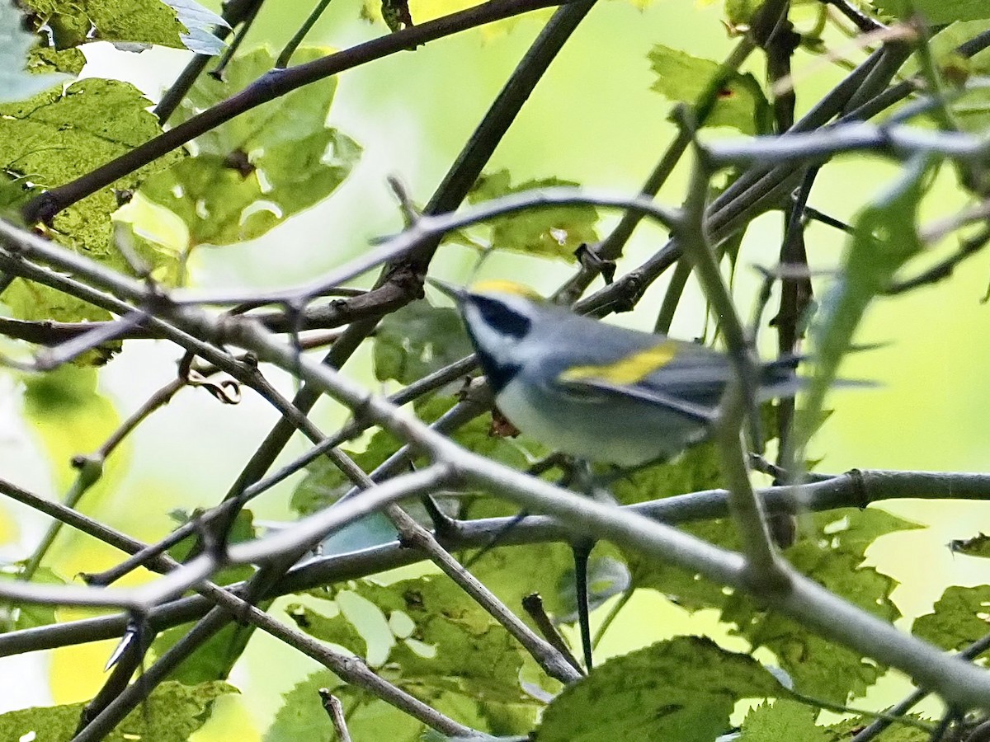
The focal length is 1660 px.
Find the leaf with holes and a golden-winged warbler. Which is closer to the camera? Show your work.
Leaf with holes: pixel (256, 157), depth ~ 55.3 cm
Golden-winged warbler: pixel (599, 377), depth ~ 41.9 cm
Depths: 41.9 < 55.3
Answer: golden-winged warbler
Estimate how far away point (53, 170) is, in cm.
47.0
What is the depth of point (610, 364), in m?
0.432
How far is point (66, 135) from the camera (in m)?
0.458
